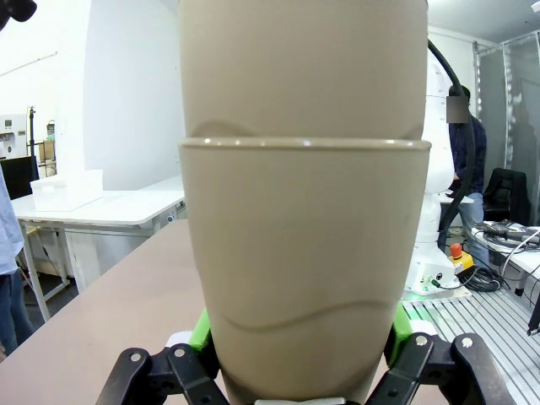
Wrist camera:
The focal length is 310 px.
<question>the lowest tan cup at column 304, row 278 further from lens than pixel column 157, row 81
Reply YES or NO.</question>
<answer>NO</answer>
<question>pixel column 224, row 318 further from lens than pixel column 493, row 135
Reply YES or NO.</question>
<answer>NO</answer>
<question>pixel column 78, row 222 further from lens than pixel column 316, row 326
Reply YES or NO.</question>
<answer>YES</answer>
